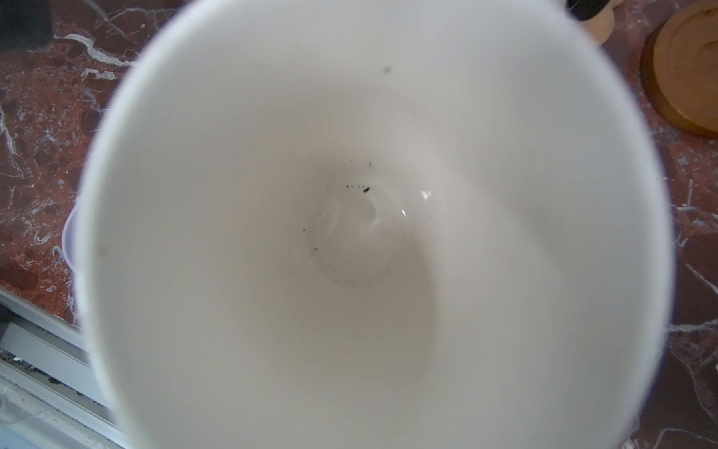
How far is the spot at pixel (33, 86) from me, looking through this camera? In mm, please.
262 mm
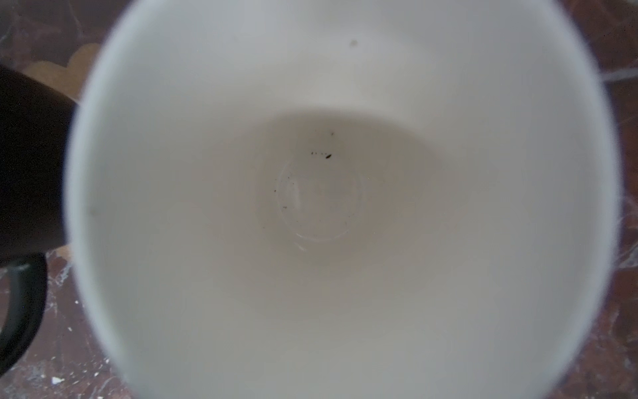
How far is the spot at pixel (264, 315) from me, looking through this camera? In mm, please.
61 mm
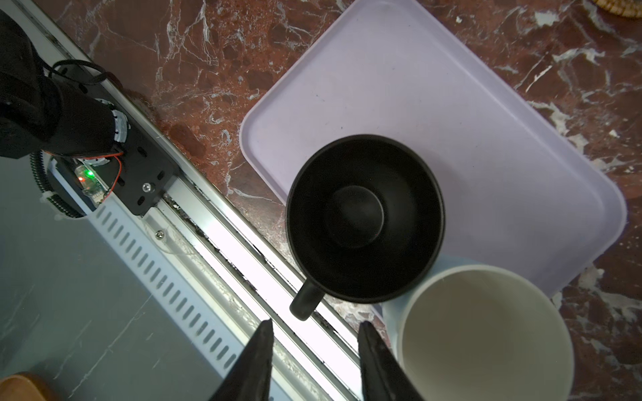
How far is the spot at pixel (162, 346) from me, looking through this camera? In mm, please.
247 mm
